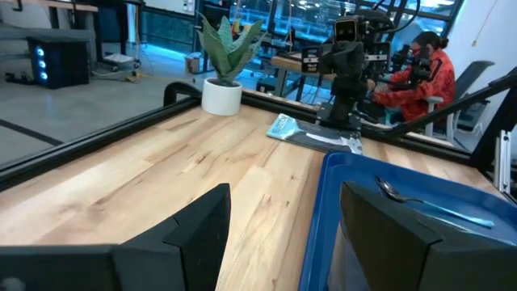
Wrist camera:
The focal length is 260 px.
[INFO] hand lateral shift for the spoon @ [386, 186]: 21.8 cm to the right
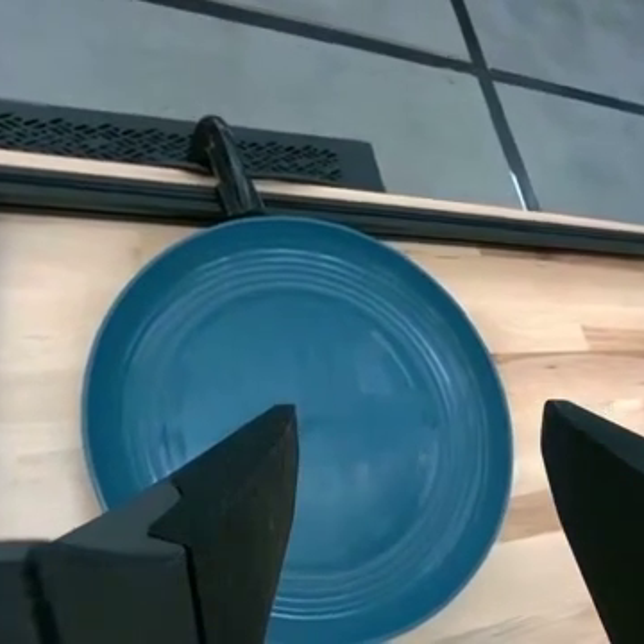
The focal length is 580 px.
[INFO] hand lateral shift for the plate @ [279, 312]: 6.7 cm to the left
